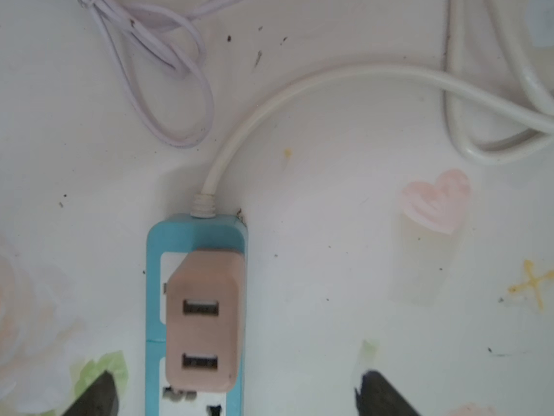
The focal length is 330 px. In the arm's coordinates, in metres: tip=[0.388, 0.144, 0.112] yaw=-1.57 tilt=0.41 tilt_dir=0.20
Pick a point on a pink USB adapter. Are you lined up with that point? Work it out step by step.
Pink USB adapter: pixel (204, 323)
Where the gripper would land: (246, 345)
Offset right in the image ≈ -0.015 m
Offset up in the image ≈ 0.008 m
Image right, in the arm's axes = (cos(yaw), sin(yaw)) = (cos(-1.57), sin(-1.57)) = (0.001, -1.000)
Image up, in the arm's axes = (-sin(yaw), cos(yaw)) = (1.000, 0.001)
Move = offset right × image right + offset up × image up = -0.015 × (0.001, -1.000) + 0.008 × (1.000, 0.001) = (0.008, 0.015) m
Goal = tip + move = (0.388, 0.144) + (0.008, 0.015) = (0.396, 0.159) m
Length of the move = √(0.008² + 0.015²) = 0.017 m
Lined up (within 0.02 m)? 0.017 < 0.02, so yes
